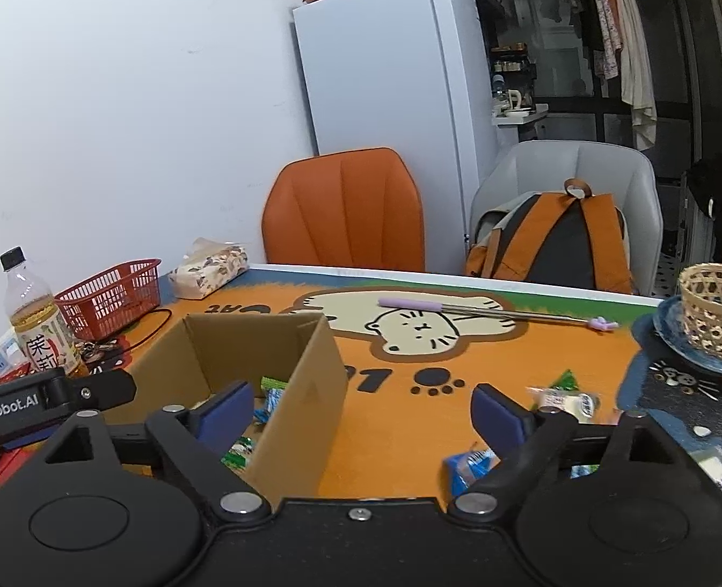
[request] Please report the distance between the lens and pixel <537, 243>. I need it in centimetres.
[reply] 73.2 centimetres
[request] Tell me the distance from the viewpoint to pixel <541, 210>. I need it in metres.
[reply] 0.764 metres
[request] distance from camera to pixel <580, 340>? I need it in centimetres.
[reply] 39.5 centimetres
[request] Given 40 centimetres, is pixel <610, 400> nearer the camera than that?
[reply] yes
